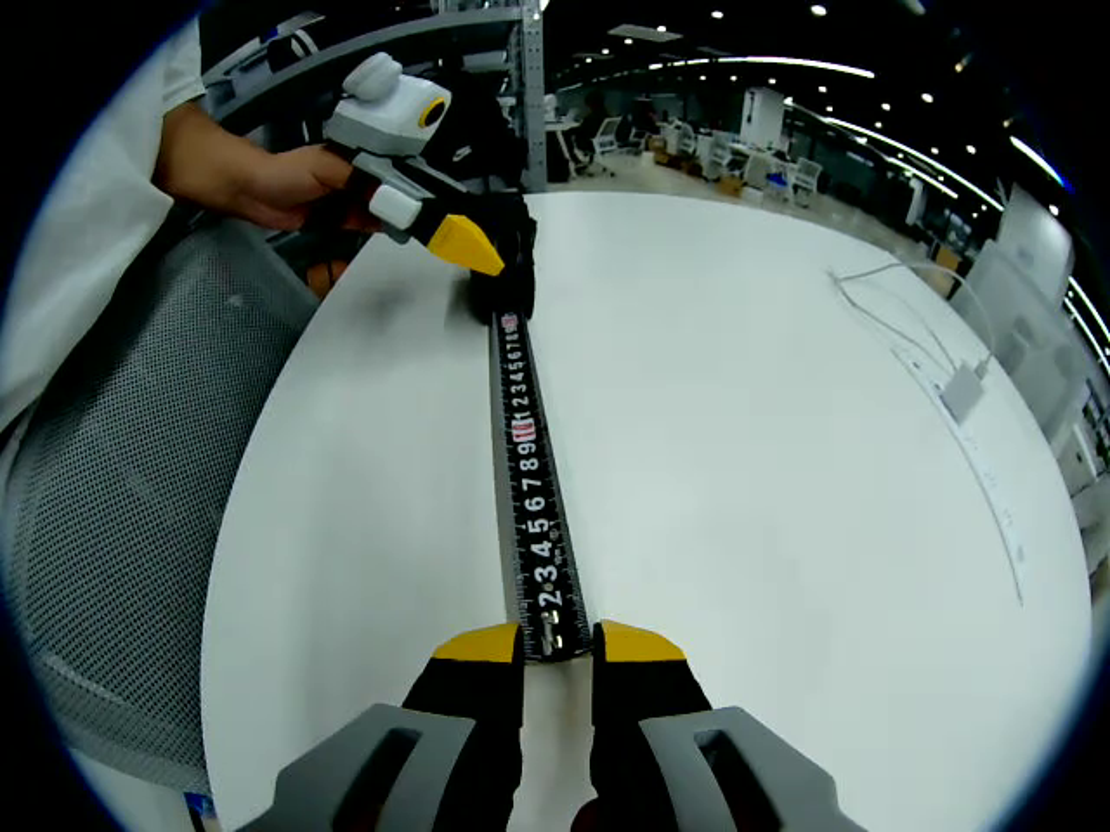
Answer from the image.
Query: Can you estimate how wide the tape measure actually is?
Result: 27 millimetres
